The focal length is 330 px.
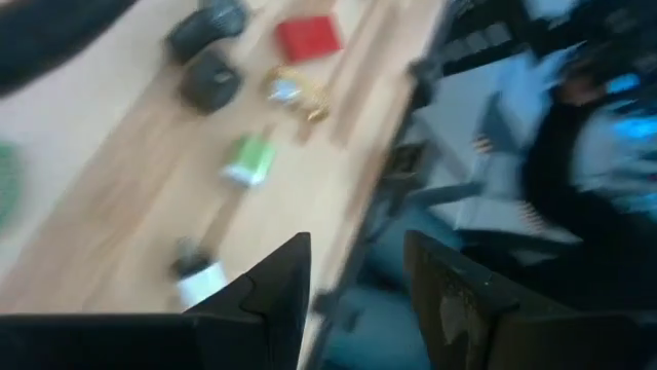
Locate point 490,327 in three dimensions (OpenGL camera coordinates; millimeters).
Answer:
(29, -25, -60)

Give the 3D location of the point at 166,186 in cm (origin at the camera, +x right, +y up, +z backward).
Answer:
(-11.9, 0.1, -24.0)

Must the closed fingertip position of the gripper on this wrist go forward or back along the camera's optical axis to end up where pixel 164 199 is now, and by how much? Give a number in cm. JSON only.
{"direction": "forward", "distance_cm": 12.9}

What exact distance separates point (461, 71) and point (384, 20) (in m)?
0.39

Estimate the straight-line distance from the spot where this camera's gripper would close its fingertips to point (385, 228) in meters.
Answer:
0.25

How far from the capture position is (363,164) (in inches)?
14.37

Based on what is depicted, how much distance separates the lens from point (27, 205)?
19.2 centimetres

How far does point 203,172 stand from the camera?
0.843 ft

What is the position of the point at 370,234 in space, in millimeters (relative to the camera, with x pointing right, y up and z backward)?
(43, -51, -365)

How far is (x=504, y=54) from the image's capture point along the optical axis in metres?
0.64

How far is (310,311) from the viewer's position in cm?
31.4

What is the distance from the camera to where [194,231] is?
0.823ft

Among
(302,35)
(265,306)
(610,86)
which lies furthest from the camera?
(610,86)

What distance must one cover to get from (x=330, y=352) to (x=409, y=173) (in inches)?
7.68

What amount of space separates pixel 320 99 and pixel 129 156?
0.589 ft

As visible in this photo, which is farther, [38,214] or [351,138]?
[351,138]

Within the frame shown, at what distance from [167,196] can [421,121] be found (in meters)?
0.32

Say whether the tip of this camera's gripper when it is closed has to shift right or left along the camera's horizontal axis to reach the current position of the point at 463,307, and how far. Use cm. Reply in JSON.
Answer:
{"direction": "right", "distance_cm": 1.8}

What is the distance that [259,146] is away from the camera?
0.844 ft

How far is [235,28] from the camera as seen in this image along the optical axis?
0.26m

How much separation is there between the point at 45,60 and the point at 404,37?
36.1cm

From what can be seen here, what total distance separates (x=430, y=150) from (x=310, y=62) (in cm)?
15.2

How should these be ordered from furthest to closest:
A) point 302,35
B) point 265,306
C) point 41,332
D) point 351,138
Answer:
point 351,138 → point 302,35 → point 265,306 → point 41,332

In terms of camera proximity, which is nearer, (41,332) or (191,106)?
(41,332)

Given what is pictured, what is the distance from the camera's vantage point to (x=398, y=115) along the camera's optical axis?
15.95 inches

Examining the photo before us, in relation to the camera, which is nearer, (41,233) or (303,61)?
(41,233)

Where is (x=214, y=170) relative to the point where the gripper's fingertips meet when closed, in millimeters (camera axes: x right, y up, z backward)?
(-102, 34, -153)
